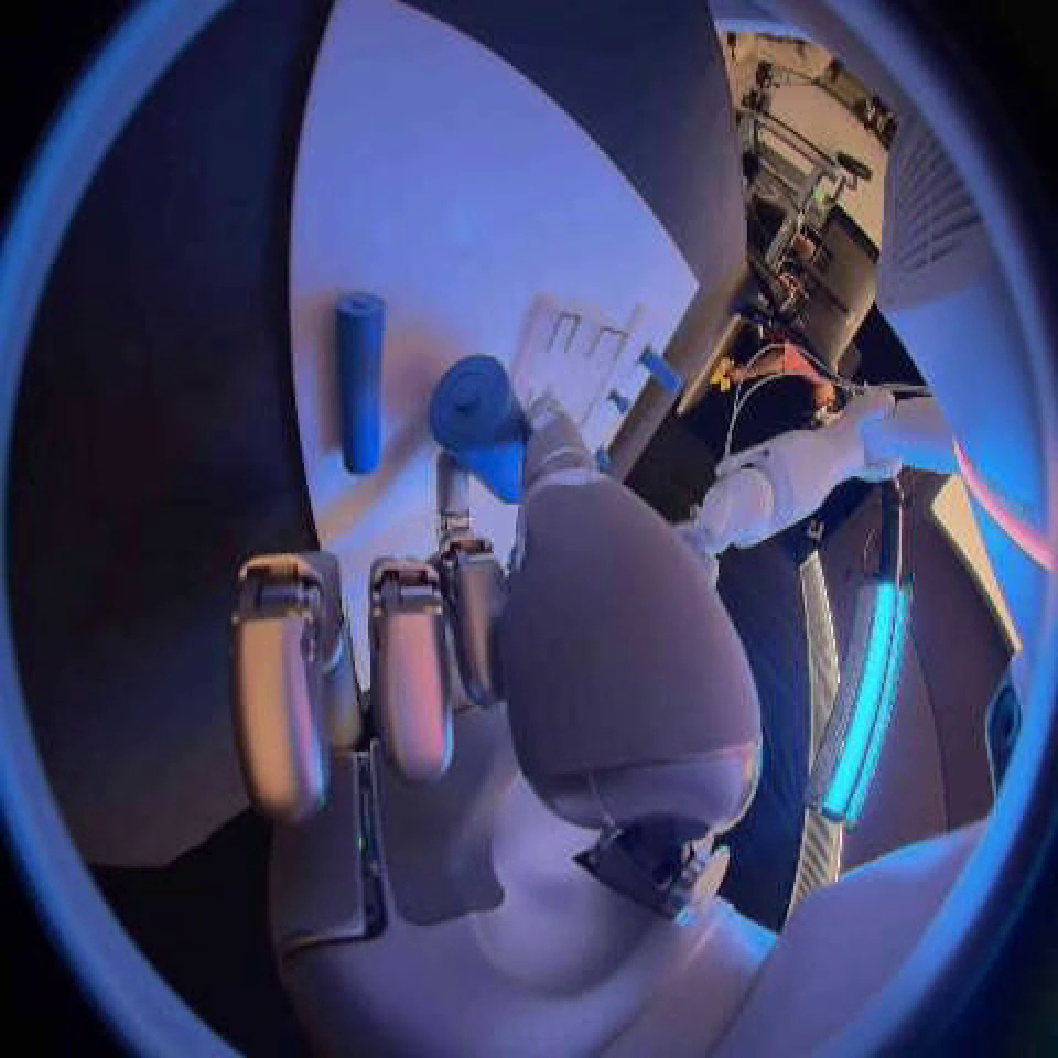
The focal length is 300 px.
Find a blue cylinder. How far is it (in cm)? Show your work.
Position in the image: (358, 382)
Endpoints: (360, 294), (360, 474)
Span in the image = 474 - 294 = 180 px
Actual span ≈ 4.8 cm
Distance from the camera = focal length × actual span / span in the image = 300 × 4.8 / 180 = 8.0 cm
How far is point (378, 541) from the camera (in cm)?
15.1
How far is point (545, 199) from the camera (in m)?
0.09
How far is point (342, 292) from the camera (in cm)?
6.7
